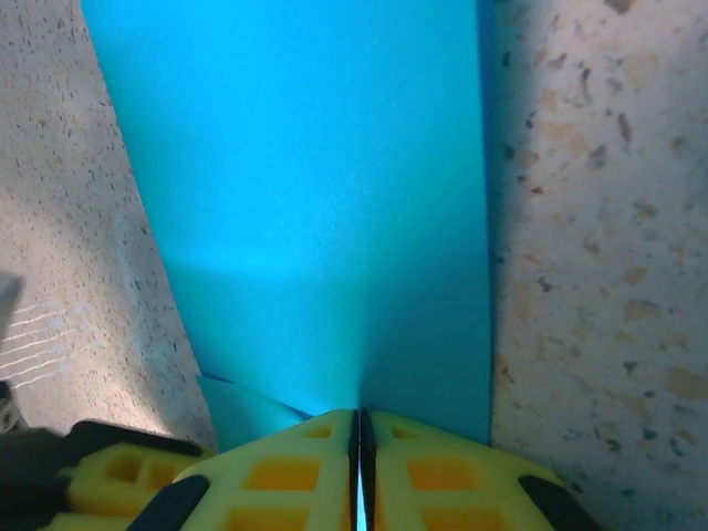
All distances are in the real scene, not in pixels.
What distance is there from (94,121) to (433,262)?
13.9 centimetres

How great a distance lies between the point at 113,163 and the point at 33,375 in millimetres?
332

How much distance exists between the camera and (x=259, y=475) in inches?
2.65

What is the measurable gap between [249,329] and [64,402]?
0.283m

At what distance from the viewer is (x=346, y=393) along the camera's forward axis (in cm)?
9.9

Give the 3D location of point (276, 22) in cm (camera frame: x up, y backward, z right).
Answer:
(4.6, -8.0, -1.5)

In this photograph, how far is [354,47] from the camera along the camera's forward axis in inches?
2.81

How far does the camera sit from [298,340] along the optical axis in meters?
0.107

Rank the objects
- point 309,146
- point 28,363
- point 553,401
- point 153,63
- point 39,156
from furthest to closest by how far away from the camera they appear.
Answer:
point 28,363 > point 39,156 > point 153,63 > point 309,146 > point 553,401

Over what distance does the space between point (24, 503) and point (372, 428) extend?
10.0 centimetres

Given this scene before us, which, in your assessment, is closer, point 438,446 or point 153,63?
point 438,446

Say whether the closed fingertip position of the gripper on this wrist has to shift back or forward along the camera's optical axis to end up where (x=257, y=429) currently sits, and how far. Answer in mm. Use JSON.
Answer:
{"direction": "forward", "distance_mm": 39}

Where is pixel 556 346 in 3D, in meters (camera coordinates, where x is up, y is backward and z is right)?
(-0.011, -0.062, 0.029)

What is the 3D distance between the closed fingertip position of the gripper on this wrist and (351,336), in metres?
0.020

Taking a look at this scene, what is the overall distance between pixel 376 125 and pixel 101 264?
158 mm

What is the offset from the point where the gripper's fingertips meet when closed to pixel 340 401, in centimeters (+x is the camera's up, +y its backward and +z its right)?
(0.4, -0.9, -0.5)

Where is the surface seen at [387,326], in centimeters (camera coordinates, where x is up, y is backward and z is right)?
(-1.1, -8.5, 0.6)

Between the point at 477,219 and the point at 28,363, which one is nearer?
the point at 477,219

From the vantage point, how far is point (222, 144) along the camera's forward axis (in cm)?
10.5

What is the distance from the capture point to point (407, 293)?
0.079 metres

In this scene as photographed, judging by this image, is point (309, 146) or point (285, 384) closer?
point (309, 146)

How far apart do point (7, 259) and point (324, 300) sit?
13.34 inches

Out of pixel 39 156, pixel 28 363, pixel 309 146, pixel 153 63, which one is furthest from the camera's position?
pixel 28 363

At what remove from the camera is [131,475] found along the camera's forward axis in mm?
131

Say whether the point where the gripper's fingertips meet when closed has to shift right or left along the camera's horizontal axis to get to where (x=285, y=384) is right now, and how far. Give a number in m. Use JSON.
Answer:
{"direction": "left", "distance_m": 0.020}

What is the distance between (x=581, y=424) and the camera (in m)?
0.063

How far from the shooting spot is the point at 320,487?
0.198 feet
